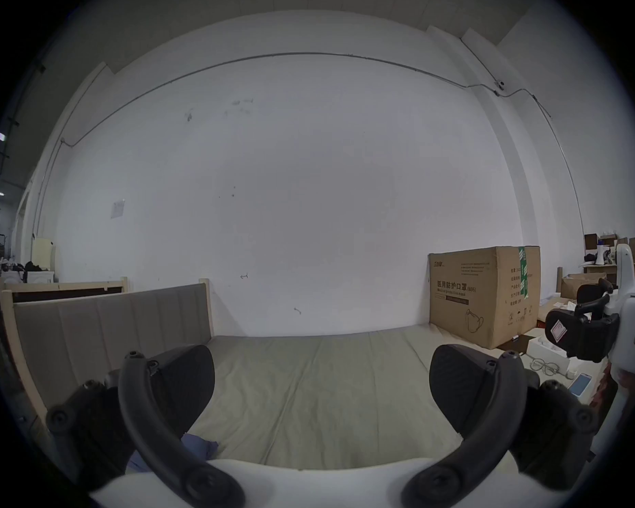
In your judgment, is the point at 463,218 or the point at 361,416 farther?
the point at 463,218

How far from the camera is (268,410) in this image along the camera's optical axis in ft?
1.455

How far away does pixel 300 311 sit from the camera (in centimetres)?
116.6

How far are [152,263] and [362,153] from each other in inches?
69.86

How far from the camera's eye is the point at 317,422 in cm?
39.7

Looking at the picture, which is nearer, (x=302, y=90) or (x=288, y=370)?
(x=288, y=370)

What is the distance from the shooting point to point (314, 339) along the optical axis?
1077 mm

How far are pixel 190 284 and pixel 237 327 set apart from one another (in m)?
0.443

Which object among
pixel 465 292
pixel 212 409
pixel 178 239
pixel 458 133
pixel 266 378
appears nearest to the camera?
pixel 212 409

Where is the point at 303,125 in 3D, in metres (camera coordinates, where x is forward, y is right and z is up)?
(1.259, -0.107, 0.969)

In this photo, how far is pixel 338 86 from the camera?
4.299ft

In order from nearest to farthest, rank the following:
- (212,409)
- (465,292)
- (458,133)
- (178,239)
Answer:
1. (212,409)
2. (465,292)
3. (178,239)
4. (458,133)

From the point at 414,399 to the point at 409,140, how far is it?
1.669 metres

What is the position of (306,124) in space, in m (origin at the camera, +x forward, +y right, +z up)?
(1.261, -0.087, 0.984)

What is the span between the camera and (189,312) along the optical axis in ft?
2.832

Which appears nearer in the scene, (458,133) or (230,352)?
(230,352)

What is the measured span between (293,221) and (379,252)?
1.928ft

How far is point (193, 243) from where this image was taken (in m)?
1.165

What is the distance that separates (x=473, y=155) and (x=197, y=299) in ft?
8.300

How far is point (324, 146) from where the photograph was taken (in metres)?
1.251

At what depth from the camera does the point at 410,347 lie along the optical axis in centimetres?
83.4

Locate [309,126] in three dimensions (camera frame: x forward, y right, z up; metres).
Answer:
(1.260, -0.063, 0.955)

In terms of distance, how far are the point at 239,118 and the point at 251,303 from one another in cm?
143.1
